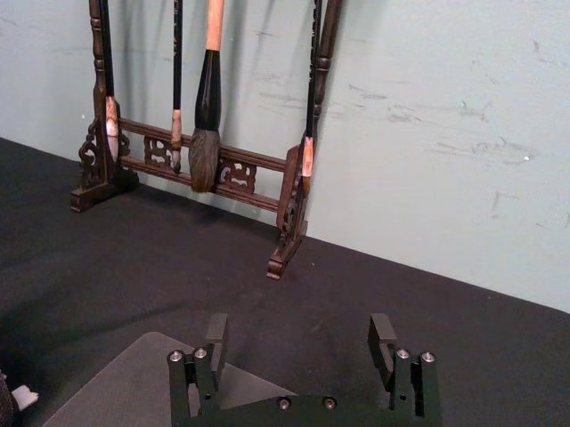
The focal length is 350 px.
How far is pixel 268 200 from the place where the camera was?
0.373 m

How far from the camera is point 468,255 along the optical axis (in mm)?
370

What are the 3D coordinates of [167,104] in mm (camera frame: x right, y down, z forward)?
(-146, -139, 443)

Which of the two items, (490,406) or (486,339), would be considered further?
(486,339)

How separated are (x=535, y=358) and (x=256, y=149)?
34.1 centimetres

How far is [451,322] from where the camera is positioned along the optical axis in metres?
0.325

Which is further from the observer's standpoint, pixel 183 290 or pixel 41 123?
pixel 41 123

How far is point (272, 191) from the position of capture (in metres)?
0.424

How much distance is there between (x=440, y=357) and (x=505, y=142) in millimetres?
202

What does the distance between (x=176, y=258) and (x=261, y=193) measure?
0.129m

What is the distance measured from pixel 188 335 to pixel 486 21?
1.174 feet

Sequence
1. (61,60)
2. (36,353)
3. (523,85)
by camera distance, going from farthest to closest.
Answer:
(61,60) > (523,85) > (36,353)

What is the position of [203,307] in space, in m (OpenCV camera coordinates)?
(-0.069, 0.082, 0.306)

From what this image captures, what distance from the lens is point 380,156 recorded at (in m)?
0.367

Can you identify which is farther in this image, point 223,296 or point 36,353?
point 223,296

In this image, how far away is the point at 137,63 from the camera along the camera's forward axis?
0.437m

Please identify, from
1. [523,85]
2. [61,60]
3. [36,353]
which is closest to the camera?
[36,353]

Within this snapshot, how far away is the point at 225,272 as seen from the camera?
0.350m

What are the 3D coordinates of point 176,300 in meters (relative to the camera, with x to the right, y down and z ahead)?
(-0.093, 0.076, 0.308)

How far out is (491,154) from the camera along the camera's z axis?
328 mm

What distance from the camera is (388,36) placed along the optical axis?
1.060 feet

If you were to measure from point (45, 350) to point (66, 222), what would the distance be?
18.3cm

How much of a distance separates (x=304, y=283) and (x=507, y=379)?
185 mm
